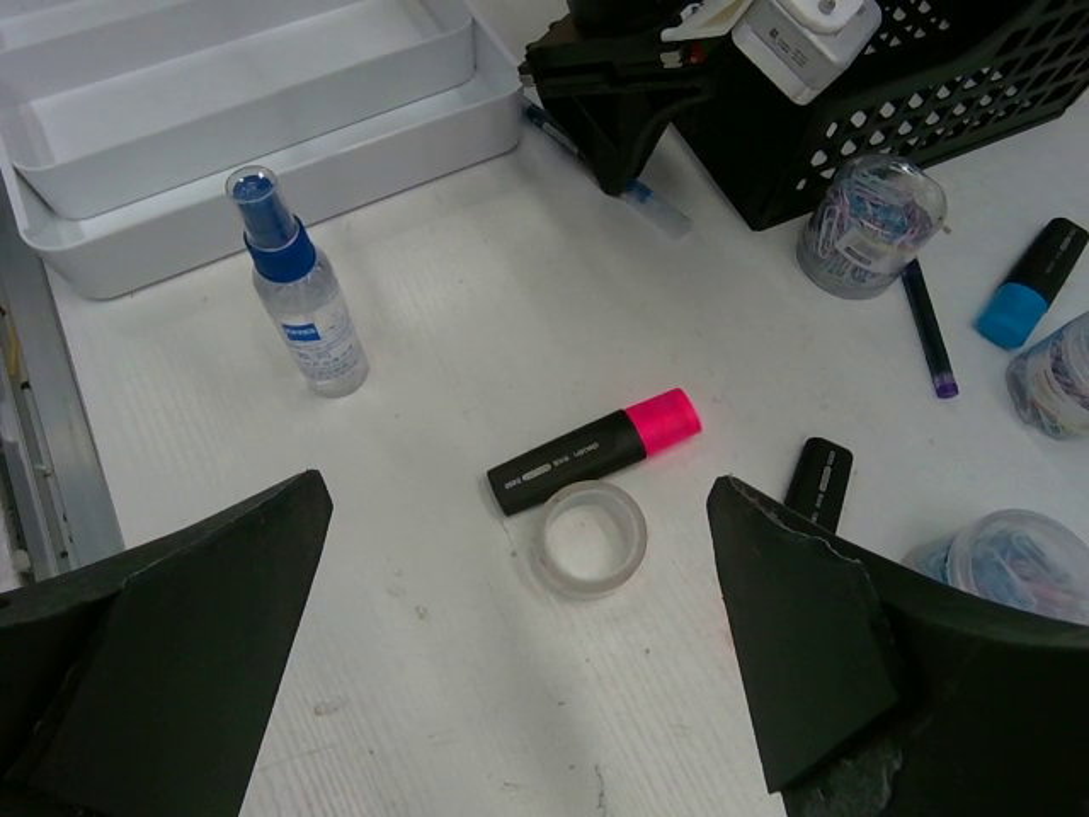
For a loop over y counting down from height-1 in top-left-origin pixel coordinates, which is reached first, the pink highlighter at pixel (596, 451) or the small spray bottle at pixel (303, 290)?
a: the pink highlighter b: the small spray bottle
a
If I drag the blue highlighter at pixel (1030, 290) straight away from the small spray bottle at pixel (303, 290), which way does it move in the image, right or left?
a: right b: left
a
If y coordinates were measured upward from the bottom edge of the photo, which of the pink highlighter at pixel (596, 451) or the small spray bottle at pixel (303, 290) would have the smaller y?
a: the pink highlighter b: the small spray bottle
a
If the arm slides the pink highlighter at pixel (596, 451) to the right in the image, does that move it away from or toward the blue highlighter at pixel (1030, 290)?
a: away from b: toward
b
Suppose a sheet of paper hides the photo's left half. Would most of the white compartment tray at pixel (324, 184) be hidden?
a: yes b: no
a
